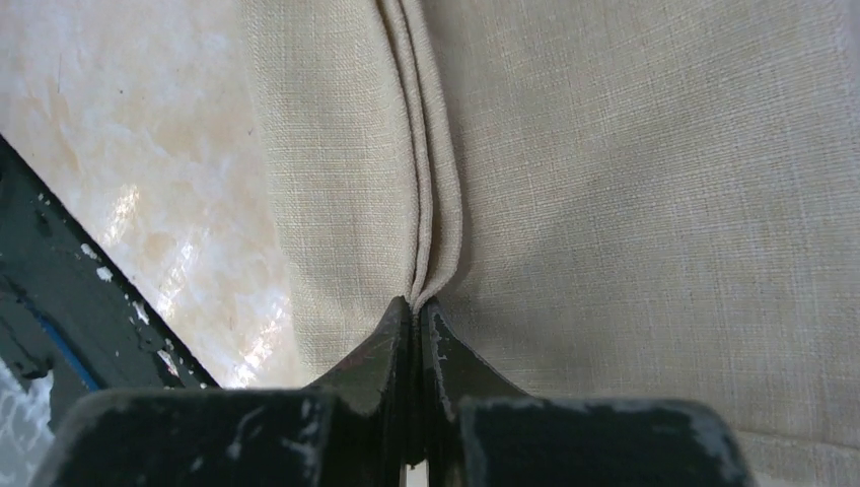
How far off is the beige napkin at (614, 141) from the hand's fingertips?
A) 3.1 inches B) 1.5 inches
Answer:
A
